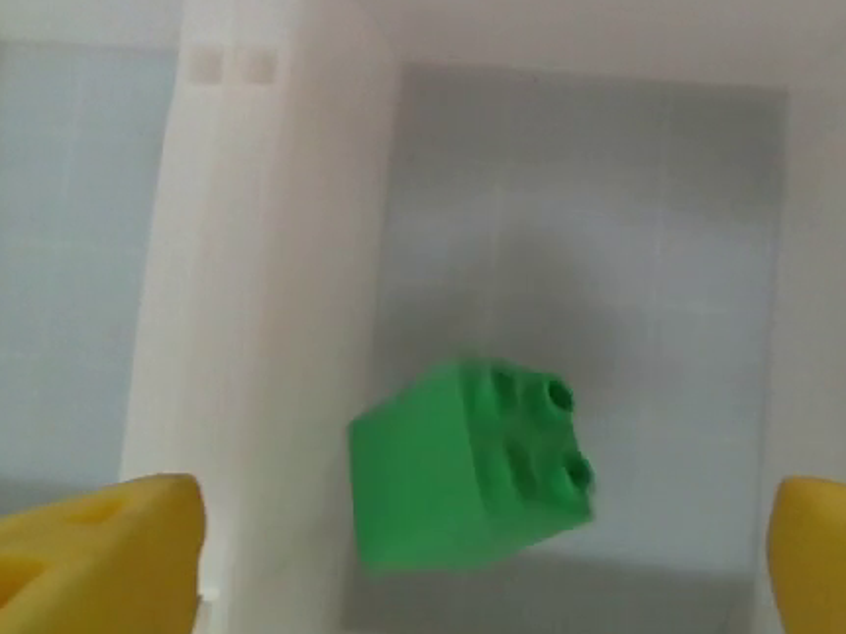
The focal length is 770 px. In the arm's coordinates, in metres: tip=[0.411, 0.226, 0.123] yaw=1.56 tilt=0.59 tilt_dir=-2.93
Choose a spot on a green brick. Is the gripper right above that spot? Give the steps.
Green brick: at (472, 472)
Spot straight below the gripper: (530, 442)
Gap right in the image ≈ -0.011 m
Gap up in the image ≈ -0.005 m
Image right, in the arm's axes = (cos(yaw), sin(yaw)) = (cos(1.56), sin(1.56)) = (0.011, 1.000)
Image up, in the arm's axes = (-sin(yaw), cos(yaw)) = (-1.000, 0.011)
Move = gap right × image right + gap up × image up = -0.011 × (0.011, 1.000) + (-0.005) × (-1.000, 0.011) = (0.005, -0.011) m
Goal = tip + move = (0.411, 0.226) + (0.005, -0.011) = (0.416, 0.215) m
Distance to move = √(0.005² + (-0.011)²) = 0.012 m
Lined up (within 0.02 m)? 0.012 < 0.02, so yes
